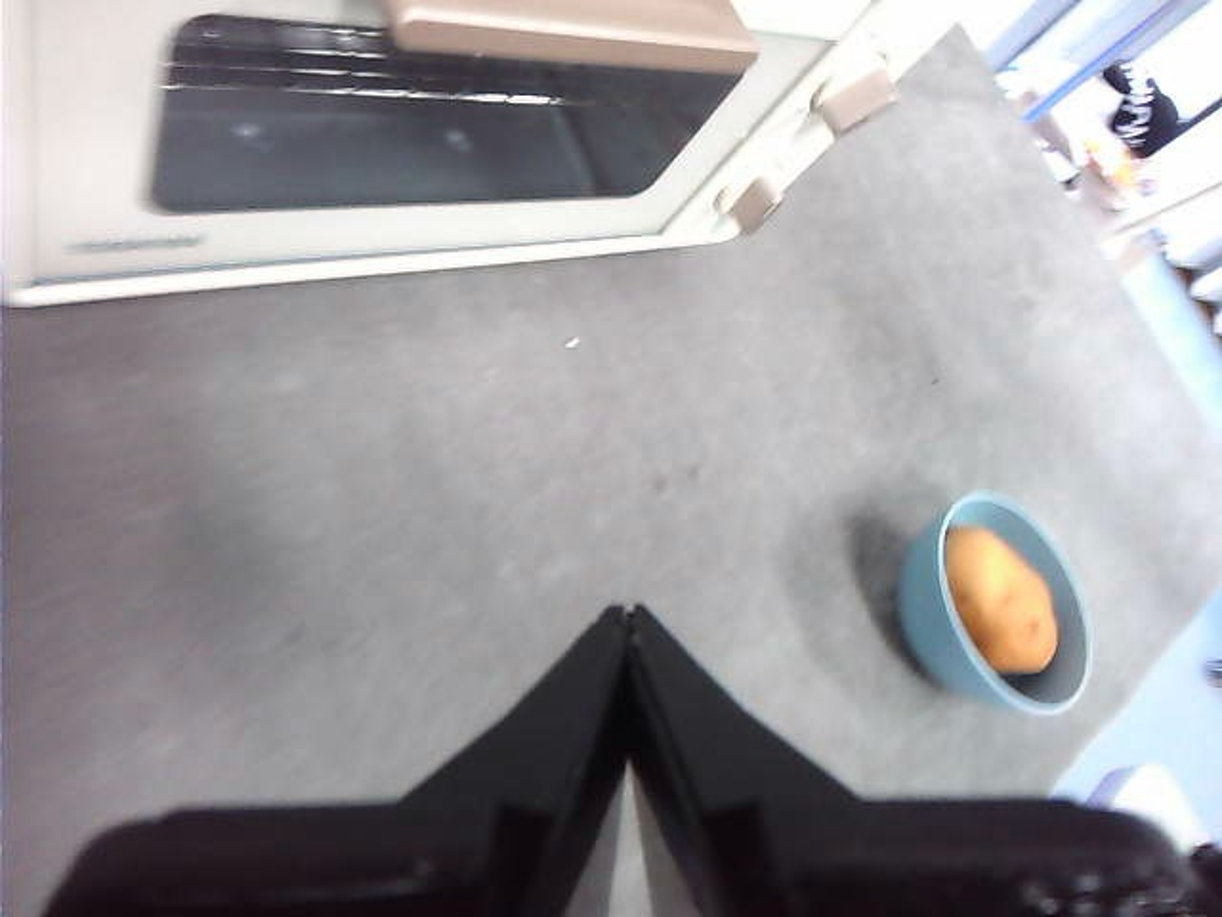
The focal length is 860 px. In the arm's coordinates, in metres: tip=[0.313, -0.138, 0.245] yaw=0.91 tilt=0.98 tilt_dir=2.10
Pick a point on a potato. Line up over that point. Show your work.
Potato: at (1003, 598)
Spot straight below the gripper: (301, 846)
Offset right in the image: about 0.325 m
Offset up in the image: about 0.129 m
Image right, in the arm's axes = (cos(yaw), sin(yaw)) = (cos(0.91), sin(0.91)) = (0.614, 0.790)
Image up, in the arm's axes = (-sin(yaw), cos(yaw)) = (-0.790, 0.614)
Move = offset right * image right + offset up * image up = 0.325 * (0.614, 0.790) + 0.129 * (-0.790, 0.614) = (0.098, 0.336) m
Target = tip + move = (0.313, -0.138) + (0.098, 0.336) = (0.411, 0.198) m
Length of the move = sqrt(0.098^2 + 0.336^2) = 0.350 m
Lined up before the move (within 0.02 m)? 0.350 >= 0.02, so no
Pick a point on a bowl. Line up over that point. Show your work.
Bowl: at (927, 595)
Spot straight below the gripper: (301, 846)
Offset right in the image: about 0.287 m
Offset up in the image: about 0.129 m
Image right, in the arm's axes = (cos(yaw), sin(yaw)) = (cos(0.91), sin(0.91)) = (0.614, 0.790)
Image up, in the arm's axes = (-sin(yaw), cos(yaw)) = (-0.790, 0.614)
Move = offset right * image right + offset up * image up = 0.287 * (0.614, 0.790) + 0.129 * (-0.790, 0.614) = (0.074, 0.306) m
Target = tip + move = (0.313, -0.138) + (0.074, 0.306) = (0.387, 0.168) m
Length of the move = sqrt(0.074^2 + 0.306^2) = 0.315 m
Lined up before the move (within 0.02 m)? 0.315 >= 0.02, so no
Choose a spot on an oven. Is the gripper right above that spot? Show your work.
Oven: at (384, 213)
Spot straight below the gripper: (301, 846)
Offset right in the image: about -0.021 m (measured parallel to the ground, though from here the point appears right of the landing spot)
Offset up in the image: about 0.223 m
Image right, in the arm's axes = (cos(yaw), sin(yaw)) = (cos(0.91), sin(0.91)) = (0.614, 0.790)
Image up, in the arm's axes = (-sin(yaw), cos(yaw)) = (-0.790, 0.614)
Move = offset right * image right + offset up * image up = -0.021 * (0.614, 0.790) + 0.223 * (-0.790, 0.614) = (-0.189, 0.120) m
Target = tip + move = (0.313, -0.138) + (-0.189, 0.120) = (0.124, -0.018) m
Length of the move = sqrt((-0.189)^2 + 0.120^2) = 0.224 m
Lined up (within 0.02 m)? 0.224 >= 0.02, so no
